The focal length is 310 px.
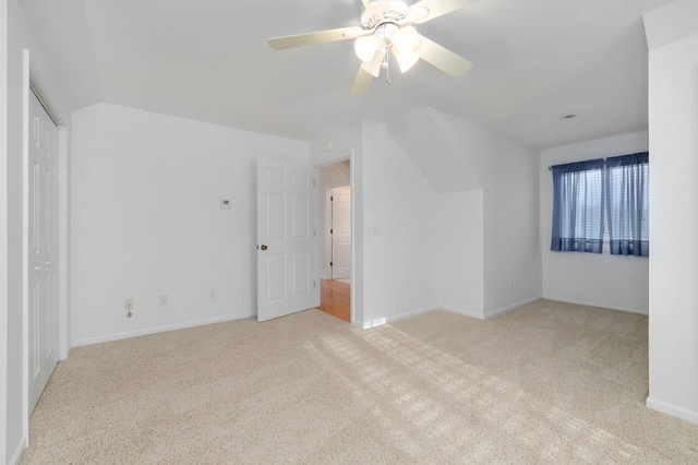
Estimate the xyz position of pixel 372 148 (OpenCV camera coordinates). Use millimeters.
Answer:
(270, -962, 3539)

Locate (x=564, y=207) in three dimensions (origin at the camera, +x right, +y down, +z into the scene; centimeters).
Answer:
(316, -36, 450)

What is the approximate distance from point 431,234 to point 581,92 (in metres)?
2.18

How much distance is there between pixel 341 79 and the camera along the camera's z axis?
251 centimetres

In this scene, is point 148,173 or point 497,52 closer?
point 497,52

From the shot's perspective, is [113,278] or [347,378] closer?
[347,378]

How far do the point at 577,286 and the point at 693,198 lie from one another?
3.22 metres

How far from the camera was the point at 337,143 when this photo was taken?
3795 mm

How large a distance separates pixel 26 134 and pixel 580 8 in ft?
10.3

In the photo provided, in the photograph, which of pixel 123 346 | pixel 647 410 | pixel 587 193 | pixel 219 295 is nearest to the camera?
pixel 647 410

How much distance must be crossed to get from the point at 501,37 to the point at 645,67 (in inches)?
52.4

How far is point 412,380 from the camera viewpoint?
7.36 ft

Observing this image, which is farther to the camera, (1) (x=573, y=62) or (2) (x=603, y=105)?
(2) (x=603, y=105)

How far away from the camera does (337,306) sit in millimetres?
4375

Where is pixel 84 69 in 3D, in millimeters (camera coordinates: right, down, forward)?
(-1987, -1225, 2305)

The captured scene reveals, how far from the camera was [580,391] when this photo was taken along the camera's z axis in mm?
2094

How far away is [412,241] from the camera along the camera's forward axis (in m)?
3.98

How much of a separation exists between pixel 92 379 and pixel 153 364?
385 mm

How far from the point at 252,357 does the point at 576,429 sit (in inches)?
90.6

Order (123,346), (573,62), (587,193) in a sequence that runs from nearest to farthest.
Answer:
(573,62) < (123,346) < (587,193)

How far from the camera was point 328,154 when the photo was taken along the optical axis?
3957mm

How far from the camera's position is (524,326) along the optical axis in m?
3.48

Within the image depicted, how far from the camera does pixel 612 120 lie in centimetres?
351
